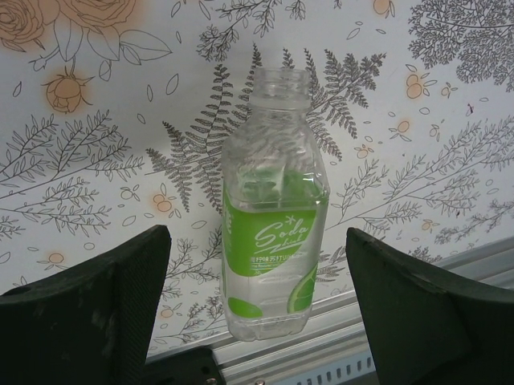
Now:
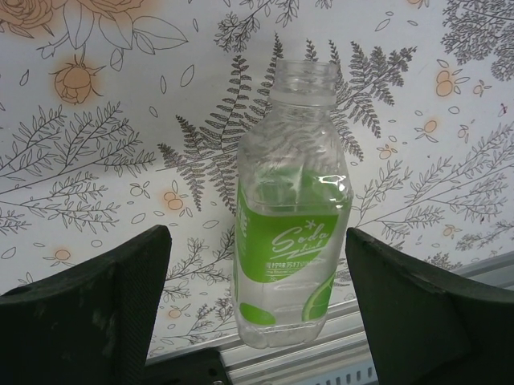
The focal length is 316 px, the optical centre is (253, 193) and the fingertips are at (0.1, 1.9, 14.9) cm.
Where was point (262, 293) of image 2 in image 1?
[248, 286]
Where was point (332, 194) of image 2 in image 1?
[311, 191]
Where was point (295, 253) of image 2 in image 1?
[277, 247]
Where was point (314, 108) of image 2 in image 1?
[291, 112]
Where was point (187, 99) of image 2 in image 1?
[173, 106]
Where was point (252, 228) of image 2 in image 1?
[236, 224]
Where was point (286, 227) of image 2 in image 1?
[267, 223]
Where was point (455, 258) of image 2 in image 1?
[435, 251]
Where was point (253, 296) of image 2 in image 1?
[239, 290]
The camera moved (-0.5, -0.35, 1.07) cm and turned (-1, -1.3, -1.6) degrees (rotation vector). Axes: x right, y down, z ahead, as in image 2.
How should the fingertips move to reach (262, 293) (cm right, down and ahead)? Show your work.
Match in image 1: (248, 286)
Lens distortion: small
Without the rotation = (248, 286) rotated by (1, 1.3, 1.6) degrees = (253, 280)
Parallax in y = 280 − 293 = -13 px
Pixels from centre = 280 − 193 = 87 px
Depth = (focal length × move down − pixels from centre × move ahead) ÷ parallax = (316 × (-0.35) − 87 × 1.07) ÷ (-13) = (-110.6 − 93.09) ÷ (-13) = -203.69 ÷ (-13) = 15.7 cm
Right of the camera = (x − centre x) × depth ÷ focal length = (262 − 253) × 15.7 ÷ 316 = 0.4 cm
Down from the camera = (y − centre y) × depth ÷ focal length = (293 − 193) × 15.7 ÷ 316 = 5.0 cm
Offset = (right, down, depth) − fingertips = (0.4, 5.0, 15.7) − (0.1, 1.9, 14.9) = (0.3, 3.1, 0.8) cm
Between the fingers? no
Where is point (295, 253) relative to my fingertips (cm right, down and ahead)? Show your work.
Match in image 1: (277, 247)
Lens distortion: small
Without the rotation = (277, 247) rotated by (1, 1.3, 1.6) degrees = (283, 242)
Parallax in x = 283 − 295 = -12 px
Pixels from centre = 283 − 253 = 30 px
Depth = (focal length × move right − pixels from centre × move ahead) ÷ parallax = (316 × (-0.5) − 30 × 1.07) ÷ (-12) = (-158 − 32.1) ÷ (-12) = -190.1 ÷ (-12) = 15.8 cm
Right of the camera = (x − centre x) × depth ÷ focal length = (295 − 253) × 15.8 ÷ 316 = 2.1 cm
Down from the camera = (y − centre y) × depth ÷ focal length = (253 − 193) × 15.8 ÷ 316 = 3.0 cm
Offset = (right, down, depth) − fingertips = (2.1, 3.0, 15.8) − (0.1, 1.9, 14.9) = (2.0, 1.1, 0.9) cm
Between the fingers? maybe
